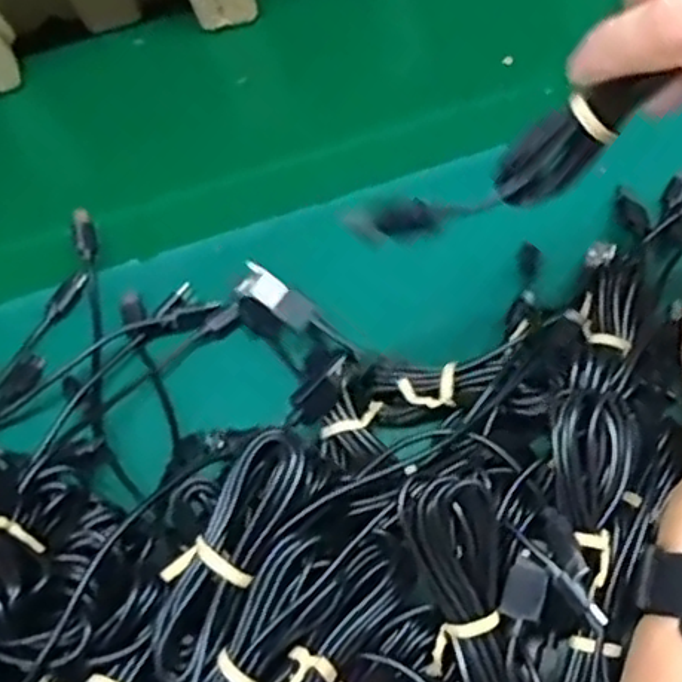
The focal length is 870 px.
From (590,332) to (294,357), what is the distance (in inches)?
5.26

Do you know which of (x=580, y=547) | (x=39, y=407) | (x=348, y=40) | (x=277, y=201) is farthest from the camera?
(x=348, y=40)

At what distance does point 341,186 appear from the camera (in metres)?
0.47

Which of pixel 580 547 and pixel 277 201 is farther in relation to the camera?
pixel 277 201

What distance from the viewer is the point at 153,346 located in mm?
420

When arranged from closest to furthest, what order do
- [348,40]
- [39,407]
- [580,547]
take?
[580,547] < [39,407] < [348,40]

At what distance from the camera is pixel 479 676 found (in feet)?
0.95

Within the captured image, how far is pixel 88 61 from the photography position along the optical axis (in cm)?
53.3

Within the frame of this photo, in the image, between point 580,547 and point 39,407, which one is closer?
point 580,547

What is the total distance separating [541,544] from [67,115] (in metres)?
0.38

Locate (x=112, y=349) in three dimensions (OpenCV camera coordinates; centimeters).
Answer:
(-10.3, 0.4, 42.4)

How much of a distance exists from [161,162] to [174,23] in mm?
82

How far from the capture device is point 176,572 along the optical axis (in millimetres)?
323

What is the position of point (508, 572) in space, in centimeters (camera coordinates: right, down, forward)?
(6.1, 8.3, 30.4)

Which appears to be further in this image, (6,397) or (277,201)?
(277,201)

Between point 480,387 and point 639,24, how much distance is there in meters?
0.17

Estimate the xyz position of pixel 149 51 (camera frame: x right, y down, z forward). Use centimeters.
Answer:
(-10.9, -17.0, 53.8)

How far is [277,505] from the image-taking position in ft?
1.03

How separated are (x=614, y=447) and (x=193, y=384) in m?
0.23

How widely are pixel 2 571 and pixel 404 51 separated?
1.273ft

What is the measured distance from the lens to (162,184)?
56.0 cm

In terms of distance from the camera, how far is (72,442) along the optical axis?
392 millimetres

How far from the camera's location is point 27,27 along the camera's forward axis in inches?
21.11
